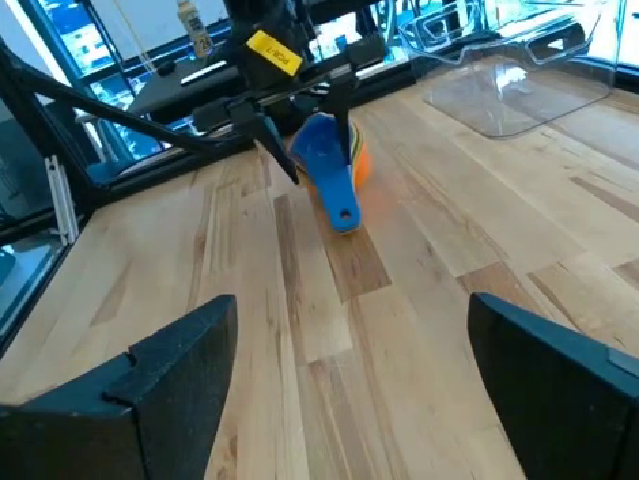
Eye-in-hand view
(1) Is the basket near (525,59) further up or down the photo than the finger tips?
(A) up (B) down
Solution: A
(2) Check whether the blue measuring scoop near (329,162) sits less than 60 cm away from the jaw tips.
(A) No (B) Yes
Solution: B
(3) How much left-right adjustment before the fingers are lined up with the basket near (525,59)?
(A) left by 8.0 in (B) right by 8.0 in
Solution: B
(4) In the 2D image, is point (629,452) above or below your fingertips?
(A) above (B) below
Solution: B
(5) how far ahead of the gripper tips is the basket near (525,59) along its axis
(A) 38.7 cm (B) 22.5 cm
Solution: A
